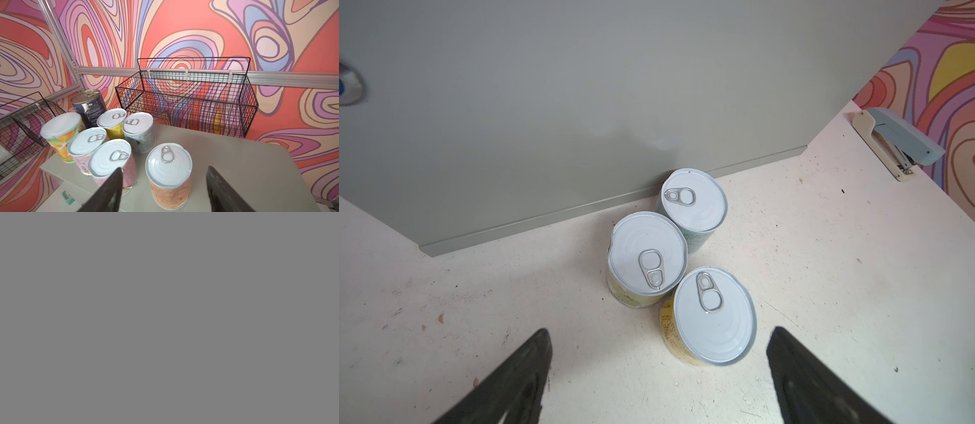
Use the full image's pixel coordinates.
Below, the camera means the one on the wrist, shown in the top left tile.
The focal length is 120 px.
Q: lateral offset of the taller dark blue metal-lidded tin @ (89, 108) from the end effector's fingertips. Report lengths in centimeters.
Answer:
Estimate: 18.5 cm left.
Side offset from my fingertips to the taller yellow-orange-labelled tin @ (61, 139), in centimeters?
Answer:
21.1 cm left, roughly.
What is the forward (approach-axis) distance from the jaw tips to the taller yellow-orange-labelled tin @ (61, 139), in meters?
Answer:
0.135 m forward.
